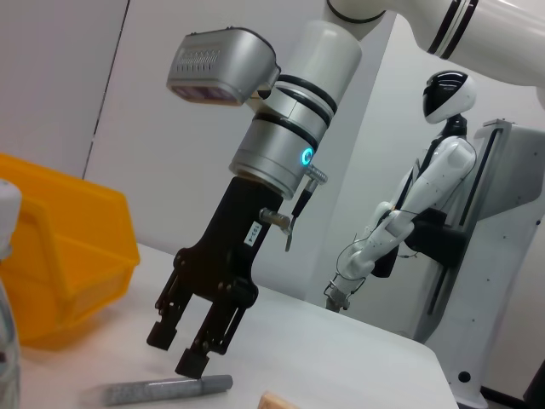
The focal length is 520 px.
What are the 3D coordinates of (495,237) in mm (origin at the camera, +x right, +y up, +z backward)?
(805, -107, -1846)

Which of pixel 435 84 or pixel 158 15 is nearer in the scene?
pixel 158 15

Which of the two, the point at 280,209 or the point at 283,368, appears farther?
the point at 280,209

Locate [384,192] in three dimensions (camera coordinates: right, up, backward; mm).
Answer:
(569, 68, -2511)

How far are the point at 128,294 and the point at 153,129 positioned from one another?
31.3 cm

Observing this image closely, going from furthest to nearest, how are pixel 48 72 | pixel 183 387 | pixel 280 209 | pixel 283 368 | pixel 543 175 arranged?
pixel 543 175, pixel 280 209, pixel 48 72, pixel 283 368, pixel 183 387

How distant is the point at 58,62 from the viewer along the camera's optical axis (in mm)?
683

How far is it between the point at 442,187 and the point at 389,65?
908 millimetres

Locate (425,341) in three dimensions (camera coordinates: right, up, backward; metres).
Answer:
(0.584, -0.495, -1.926)

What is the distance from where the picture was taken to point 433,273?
1.940 metres

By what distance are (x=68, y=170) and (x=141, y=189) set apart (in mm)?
112

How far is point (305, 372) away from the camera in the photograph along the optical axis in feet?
1.744

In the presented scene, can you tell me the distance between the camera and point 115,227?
51.8 centimetres

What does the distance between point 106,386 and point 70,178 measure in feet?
0.732

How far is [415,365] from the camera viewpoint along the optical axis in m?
0.659

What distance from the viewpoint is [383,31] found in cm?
74.5

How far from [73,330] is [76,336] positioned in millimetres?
14

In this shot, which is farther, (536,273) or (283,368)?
(536,273)

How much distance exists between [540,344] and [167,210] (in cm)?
239.9

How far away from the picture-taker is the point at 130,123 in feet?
2.704

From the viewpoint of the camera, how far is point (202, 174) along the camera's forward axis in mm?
812

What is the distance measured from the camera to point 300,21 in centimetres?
76.5

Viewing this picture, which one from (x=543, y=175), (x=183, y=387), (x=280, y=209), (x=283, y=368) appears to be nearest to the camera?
(x=183, y=387)
